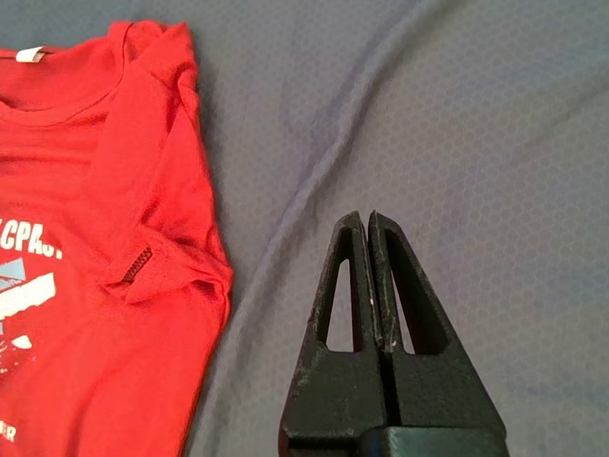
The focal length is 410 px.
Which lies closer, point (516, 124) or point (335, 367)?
point (335, 367)

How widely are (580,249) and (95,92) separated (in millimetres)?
400

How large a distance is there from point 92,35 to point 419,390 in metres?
0.431

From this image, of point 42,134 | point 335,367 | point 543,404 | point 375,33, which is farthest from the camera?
point 42,134

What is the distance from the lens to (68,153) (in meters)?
0.368

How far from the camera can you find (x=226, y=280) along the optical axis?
0.300 metres

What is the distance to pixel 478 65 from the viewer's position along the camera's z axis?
0.924ft

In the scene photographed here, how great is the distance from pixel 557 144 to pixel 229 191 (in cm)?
23.8

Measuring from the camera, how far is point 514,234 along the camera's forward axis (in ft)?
0.856

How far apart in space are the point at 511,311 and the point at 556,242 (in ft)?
0.174

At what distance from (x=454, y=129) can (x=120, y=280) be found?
0.277 m

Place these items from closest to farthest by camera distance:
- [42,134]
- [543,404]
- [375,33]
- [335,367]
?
[335,367]
[543,404]
[375,33]
[42,134]

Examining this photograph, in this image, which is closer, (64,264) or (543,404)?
(543,404)

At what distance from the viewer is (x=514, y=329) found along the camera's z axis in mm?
253

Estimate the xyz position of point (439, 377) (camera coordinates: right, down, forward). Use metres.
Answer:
(0.026, 0.028, 0.076)

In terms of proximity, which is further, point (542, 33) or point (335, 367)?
point (542, 33)

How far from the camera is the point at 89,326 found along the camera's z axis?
0.342 m

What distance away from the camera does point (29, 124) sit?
38.0cm

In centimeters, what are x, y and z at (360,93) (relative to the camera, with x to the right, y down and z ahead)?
(4.0, -9.6, 29.1)

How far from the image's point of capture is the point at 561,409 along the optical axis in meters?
0.237

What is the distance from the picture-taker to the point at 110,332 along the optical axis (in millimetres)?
334

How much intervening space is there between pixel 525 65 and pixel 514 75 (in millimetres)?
10

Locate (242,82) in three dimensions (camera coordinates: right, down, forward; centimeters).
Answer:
(-5.0, -11.9, 33.8)
